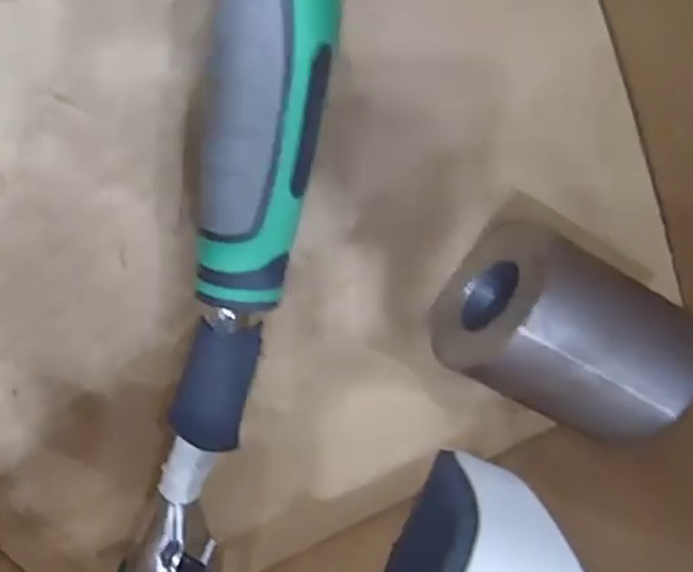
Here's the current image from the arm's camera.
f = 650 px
Question: Tell me the depth offset from the ratchet wrench at [246, 136] to the short metal cylinder at [572, 346].
Answer: 2.6 centimetres

Question: Tell me the depth offset from the spot at [257, 290] to the spot at [424, 466].
Answer: 6.1 centimetres

Question: Tell me the depth offset from the spot at [614, 557] to the spot at [509, 446].
Answer: 4.9 centimetres

Question: From this vantage point, how far off is the spot at [51, 72]?
Answer: 15.4 centimetres

Question: Given 29 centimetres, is the spot at [195, 152] nearer the camera than that? (yes/no)
Answer: yes

